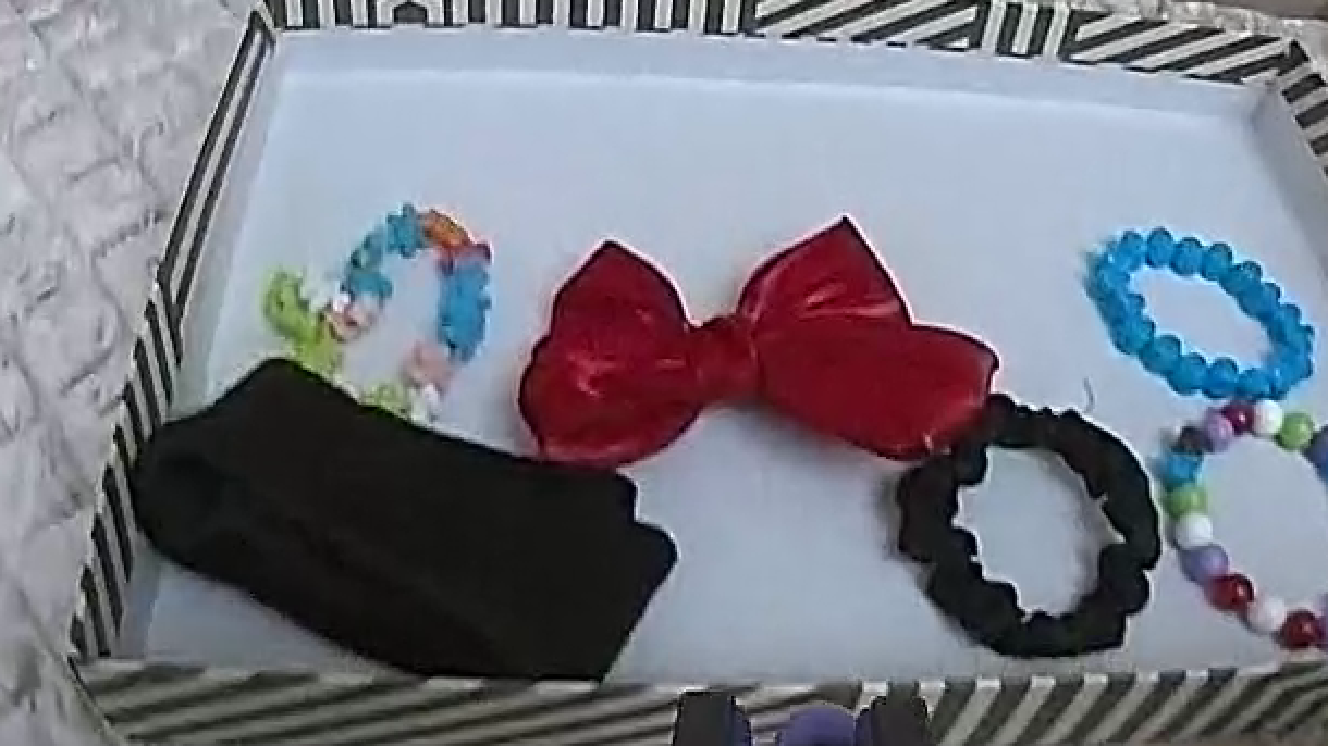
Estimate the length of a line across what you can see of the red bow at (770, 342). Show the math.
True size ≈ 10.2 cm
Edge pixels: (537, 347), (972, 338)
Apparent size = sqrt((972 - 537)^2 + (347 - 338)^2) = 435 px
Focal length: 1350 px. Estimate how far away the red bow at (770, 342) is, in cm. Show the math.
Distance = focal length * true size / apparent size = 1350 * 10.2 / 435 = 31.7 cm
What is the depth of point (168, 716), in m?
0.24
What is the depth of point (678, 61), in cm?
40.2
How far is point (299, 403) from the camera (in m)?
0.28
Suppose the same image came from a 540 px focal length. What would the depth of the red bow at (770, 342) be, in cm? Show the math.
Distance = focal length * true size / apparent size = 540 * 10.2 / 435 = 12.7 cm
